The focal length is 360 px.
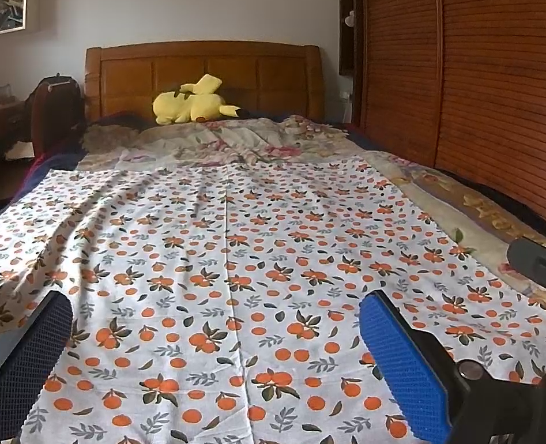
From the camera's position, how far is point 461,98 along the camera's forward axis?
1.135 metres

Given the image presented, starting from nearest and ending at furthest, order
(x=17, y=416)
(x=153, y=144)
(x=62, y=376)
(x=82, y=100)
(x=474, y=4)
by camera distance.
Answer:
(x=17, y=416) < (x=62, y=376) < (x=474, y=4) < (x=153, y=144) < (x=82, y=100)

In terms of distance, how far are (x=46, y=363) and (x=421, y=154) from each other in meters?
1.575

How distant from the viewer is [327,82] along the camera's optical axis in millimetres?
2295

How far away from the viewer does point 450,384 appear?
0.245 feet

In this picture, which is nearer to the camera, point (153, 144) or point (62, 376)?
point (62, 376)

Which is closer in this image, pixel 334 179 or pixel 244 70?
pixel 334 179

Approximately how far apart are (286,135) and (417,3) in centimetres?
95.5

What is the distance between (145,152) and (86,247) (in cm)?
93.4

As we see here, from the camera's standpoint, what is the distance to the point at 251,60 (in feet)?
6.721

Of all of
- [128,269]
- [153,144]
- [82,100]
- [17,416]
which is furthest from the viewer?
[82,100]

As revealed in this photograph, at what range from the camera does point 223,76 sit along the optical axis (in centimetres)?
202.1

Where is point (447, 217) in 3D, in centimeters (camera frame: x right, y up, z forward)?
(45.7, 0.5, 84.6)

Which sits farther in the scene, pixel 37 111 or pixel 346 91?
pixel 346 91

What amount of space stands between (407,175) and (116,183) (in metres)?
0.951

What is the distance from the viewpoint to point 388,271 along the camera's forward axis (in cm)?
66.9

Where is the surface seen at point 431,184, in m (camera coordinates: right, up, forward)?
(0.499, 0.108, 1.029)

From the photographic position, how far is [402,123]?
1.570m

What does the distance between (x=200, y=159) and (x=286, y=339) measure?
107.9 centimetres

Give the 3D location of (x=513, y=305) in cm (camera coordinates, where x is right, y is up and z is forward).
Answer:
(43.6, -15.4, 51.7)

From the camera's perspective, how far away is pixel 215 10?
193.9cm

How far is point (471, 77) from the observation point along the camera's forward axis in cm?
106.0

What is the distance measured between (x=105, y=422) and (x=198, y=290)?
0.303 metres
